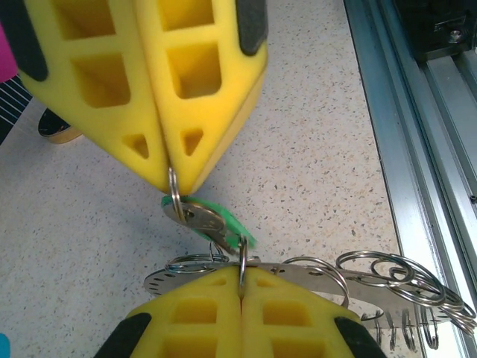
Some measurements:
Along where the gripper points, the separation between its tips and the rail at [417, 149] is 7 in.
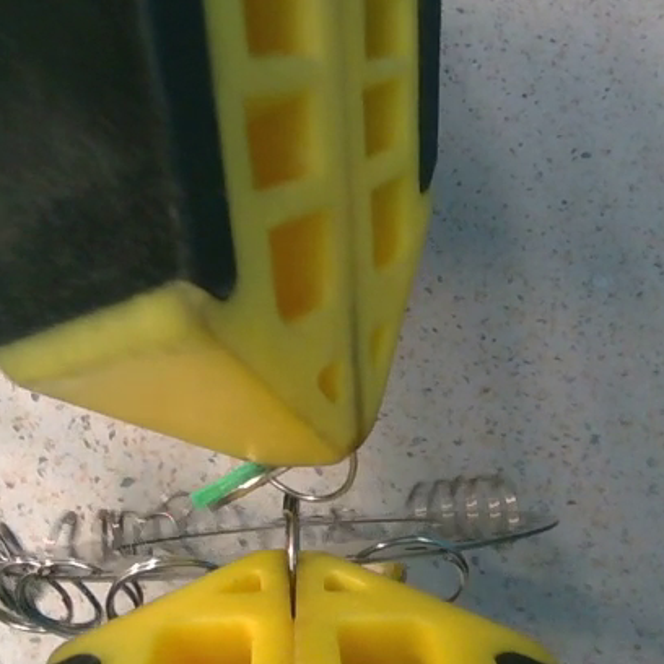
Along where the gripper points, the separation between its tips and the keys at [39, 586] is 4 in.
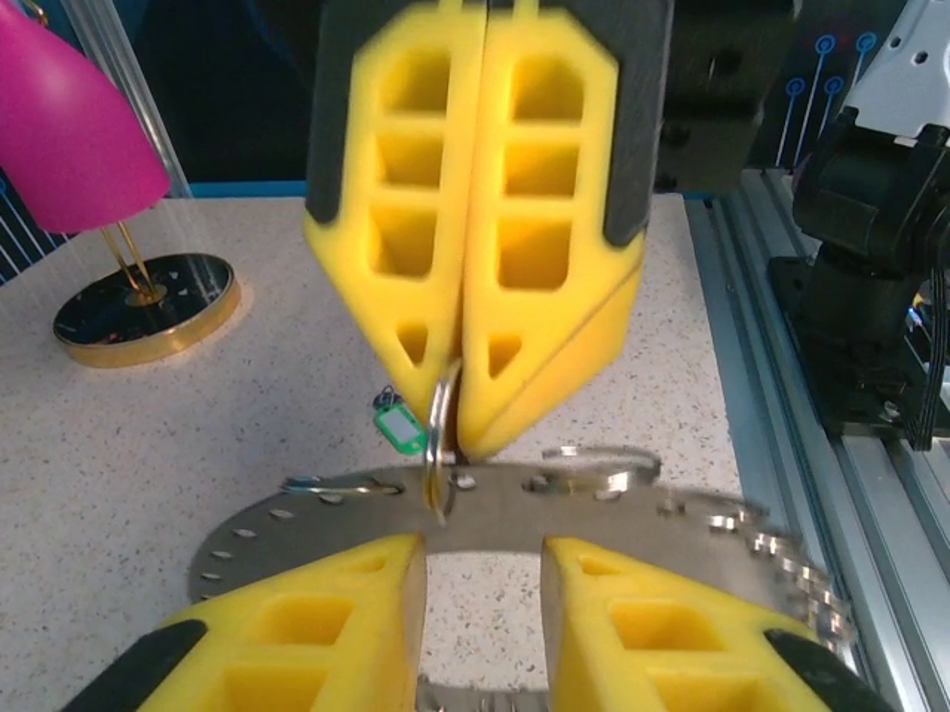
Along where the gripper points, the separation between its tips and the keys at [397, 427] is 10 in.
